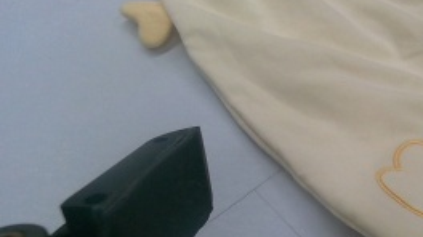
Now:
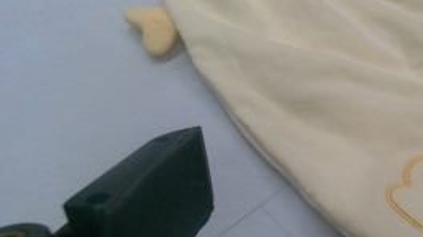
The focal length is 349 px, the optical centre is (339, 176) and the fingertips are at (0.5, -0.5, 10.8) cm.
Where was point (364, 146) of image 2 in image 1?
[355, 132]
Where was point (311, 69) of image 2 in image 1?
[304, 59]
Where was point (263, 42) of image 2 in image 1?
[257, 33]
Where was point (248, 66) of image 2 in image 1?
[242, 57]
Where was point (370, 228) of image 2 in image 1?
[361, 208]
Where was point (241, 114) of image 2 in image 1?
[235, 103]
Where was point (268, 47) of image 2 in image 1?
[262, 38]
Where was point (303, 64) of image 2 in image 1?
[296, 54]
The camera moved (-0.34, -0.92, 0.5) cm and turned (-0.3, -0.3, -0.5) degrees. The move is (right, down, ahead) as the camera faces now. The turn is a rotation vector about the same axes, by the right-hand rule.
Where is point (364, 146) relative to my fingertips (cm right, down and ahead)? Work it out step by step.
Same point in image 1: (355, 132)
Lens distortion: small
Corrected for the turn = (355, 132) rotated by (0.3, 0.3, 0.5) degrees = (357, 130)
Shift in y = 130 - 146 = -16 px
Pixels from centre = 130 - 176 = -46 px
Depth = (focal length × move down - pixels from centre × move ahead) / shift = (349 × (-0.92) - (-46) × 0.5) / (-16) = (-321.08 - (-23)) / (-16) = -298.08 / (-16) = 18.6 cm
Right of the camera = (x - centre x) × depth / focal length = (364 - 339) × 18.6 / 349 = 1.3 cm
Down from the camera = (y - centre y) × depth / focal length = (146 - 176) × 18.6 / 349 = -1.6 cm
From the fingertips = (right, down, depth) - fingertips = (1.3, -1.6, 18.6) - (0.5, -0.5, 10.8) = (0.8, -1.1, 7.8) cm
Between the fingers? no
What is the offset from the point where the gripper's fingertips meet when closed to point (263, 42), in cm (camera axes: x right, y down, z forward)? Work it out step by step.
Same point in image 1: (257, 33)
Lens distortion: small
Corrected for the turn = (257, 33) rotated by (0.3, 0.3, 0.5) degrees = (260, 30)
Shift in y = 30 - 42 = -12 px
Pixels from centre = 30 - 176 = -146 px
Depth = (focal length × move down - pixels from centre × move ahead) / shift = (349 × (-0.92) - (-146) × 0.5) / (-12) = (-321.08 - (-73)) / (-12) = -248.08 / (-12) = 20.7 cm
Right of the camera = (x - centre x) × depth / focal length = (263 - 339) × 20.7 / 349 = -4.5 cm
Down from the camera = (y - centre y) × depth / focal length = (42 - 176) × 20.7 / 349 = -7.9 cm
From the fingertips = (right, down, depth) - fingertips = (-4.5, -7.9, 20.7) - (0.5, -0.5, 10.8) = (-5.0, -7.4, 9.9) cm
Between the fingers? no
